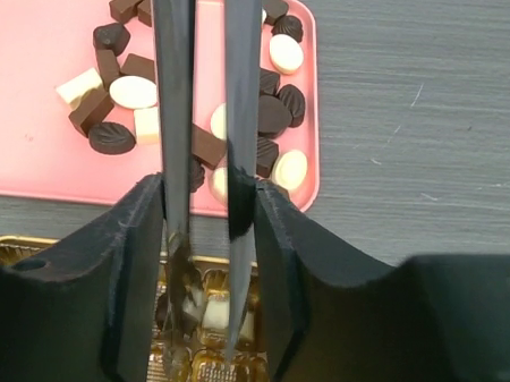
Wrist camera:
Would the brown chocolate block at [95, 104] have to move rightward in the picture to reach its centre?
yes
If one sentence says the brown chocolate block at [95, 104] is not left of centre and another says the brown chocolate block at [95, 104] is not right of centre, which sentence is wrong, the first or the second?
the first
